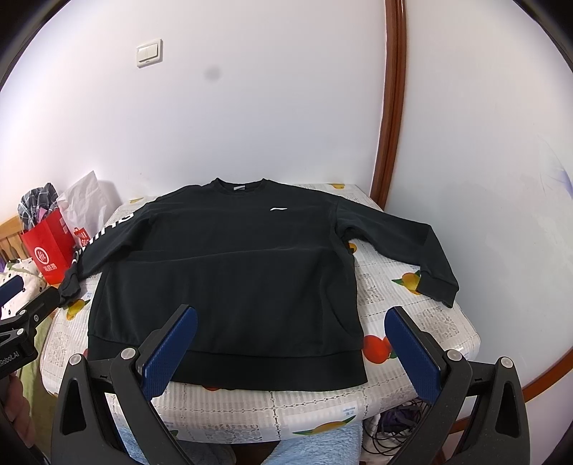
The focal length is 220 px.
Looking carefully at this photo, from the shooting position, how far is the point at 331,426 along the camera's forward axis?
221 millimetres

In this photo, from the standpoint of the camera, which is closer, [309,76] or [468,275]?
[468,275]

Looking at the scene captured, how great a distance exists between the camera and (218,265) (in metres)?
0.391

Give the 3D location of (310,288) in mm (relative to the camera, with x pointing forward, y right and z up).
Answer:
(362, 32, -74)

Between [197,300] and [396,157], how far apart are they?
2.569 ft

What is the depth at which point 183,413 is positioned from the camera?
0.195 m

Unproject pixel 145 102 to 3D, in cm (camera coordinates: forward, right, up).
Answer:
(51.7, -49.4, 47.9)

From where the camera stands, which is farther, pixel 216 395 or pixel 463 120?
pixel 463 120

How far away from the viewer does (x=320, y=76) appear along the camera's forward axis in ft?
1.931

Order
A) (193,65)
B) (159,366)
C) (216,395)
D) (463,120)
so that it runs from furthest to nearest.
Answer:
(193,65), (463,120), (216,395), (159,366)

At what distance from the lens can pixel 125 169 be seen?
0.629 meters

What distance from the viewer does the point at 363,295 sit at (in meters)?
0.371

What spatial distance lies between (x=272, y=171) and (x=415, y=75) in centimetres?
63.4

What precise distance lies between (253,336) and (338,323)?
124 millimetres

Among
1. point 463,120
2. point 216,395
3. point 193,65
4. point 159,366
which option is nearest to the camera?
point 159,366

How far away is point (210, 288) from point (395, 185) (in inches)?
28.41

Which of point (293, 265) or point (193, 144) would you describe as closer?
point (293, 265)

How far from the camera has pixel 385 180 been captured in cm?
78.2

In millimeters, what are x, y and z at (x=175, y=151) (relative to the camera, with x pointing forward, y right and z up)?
(653, -404, 322)

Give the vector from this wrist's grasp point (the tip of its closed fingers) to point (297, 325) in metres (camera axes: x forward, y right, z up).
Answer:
(0.180, 0.009, -0.083)

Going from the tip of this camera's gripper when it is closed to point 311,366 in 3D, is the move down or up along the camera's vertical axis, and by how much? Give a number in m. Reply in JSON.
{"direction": "down", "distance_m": 0.129}

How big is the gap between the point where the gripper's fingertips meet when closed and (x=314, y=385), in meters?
0.190

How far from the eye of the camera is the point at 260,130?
67.3 centimetres

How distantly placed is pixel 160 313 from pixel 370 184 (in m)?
0.844

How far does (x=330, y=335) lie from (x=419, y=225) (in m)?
0.395

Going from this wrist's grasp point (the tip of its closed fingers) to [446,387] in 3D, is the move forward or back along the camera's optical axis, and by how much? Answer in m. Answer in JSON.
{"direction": "back", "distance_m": 0.082}

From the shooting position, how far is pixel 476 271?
419 mm
